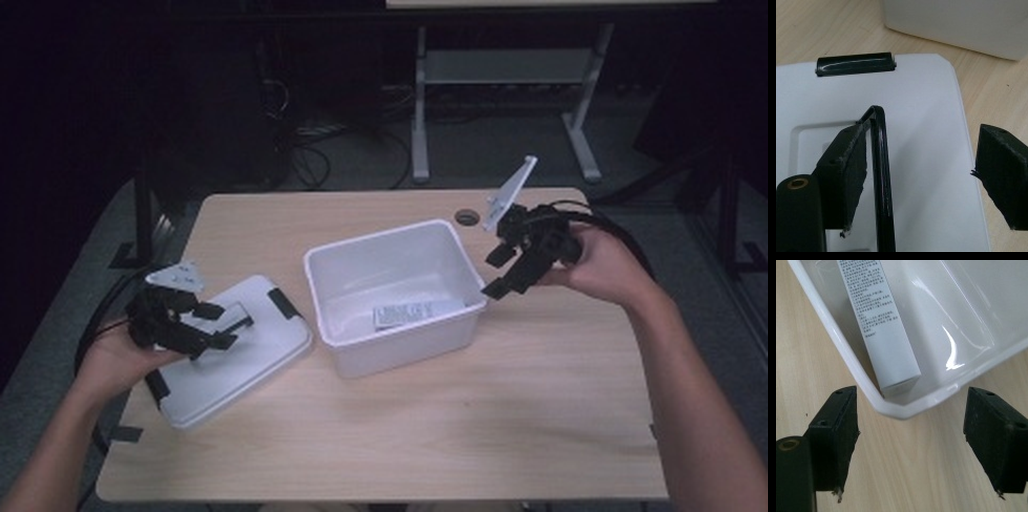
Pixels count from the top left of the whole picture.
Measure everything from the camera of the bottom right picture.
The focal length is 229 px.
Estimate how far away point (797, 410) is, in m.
0.268
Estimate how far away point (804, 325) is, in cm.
28.1
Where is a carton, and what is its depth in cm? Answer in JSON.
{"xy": [882, 327], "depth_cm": 19.0}
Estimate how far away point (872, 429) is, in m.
0.267
